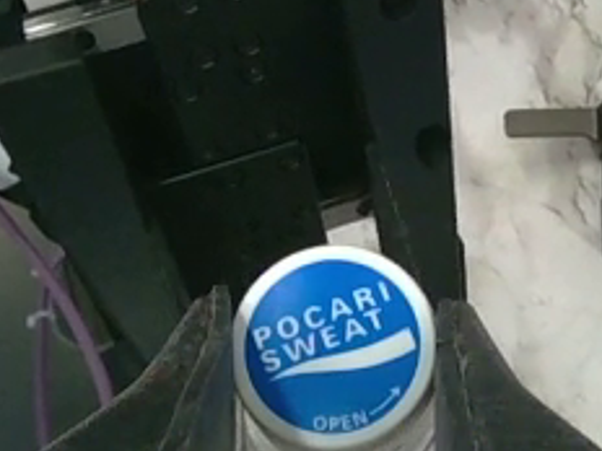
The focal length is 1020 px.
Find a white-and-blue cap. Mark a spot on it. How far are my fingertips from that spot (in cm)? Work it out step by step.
Where the fingertips would meet: pixel (351, 322), depth ≈ 14.9 cm
White-and-blue cap: pixel (336, 325), depth ≈ 13.4 cm
Forward = object depth − fingertip depth = 13.4 − 14.9 = -1.5 cm
Right of the fingertips ≈ -0.2 cm
Down from the fingertips ≈ -0.1 cm
Total distance = √(forward² + right² + down²) = √((-1.5)² + (-0.2)² + (-0.1)²) = 1.5 cm
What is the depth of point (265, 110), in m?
0.228
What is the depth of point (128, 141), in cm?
21.8
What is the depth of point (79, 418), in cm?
62.5
